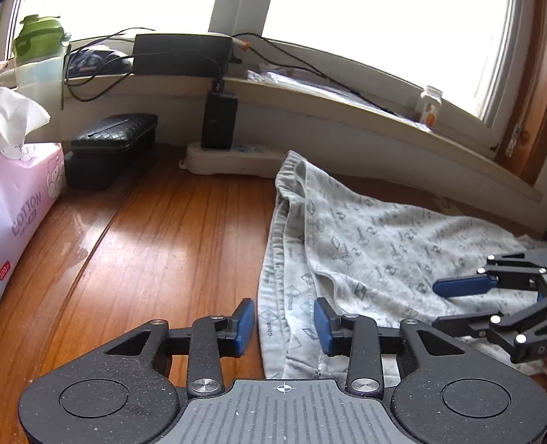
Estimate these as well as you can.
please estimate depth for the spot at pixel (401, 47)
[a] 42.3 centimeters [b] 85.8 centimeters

[a]

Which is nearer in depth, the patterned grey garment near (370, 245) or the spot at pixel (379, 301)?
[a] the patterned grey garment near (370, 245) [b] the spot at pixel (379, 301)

[b]

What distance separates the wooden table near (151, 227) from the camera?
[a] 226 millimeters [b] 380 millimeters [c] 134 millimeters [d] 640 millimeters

[a]

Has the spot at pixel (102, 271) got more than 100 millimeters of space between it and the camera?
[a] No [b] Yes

[b]

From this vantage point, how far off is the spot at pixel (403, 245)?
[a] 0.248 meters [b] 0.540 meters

[a]

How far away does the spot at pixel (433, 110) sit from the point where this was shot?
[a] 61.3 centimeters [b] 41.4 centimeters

[b]

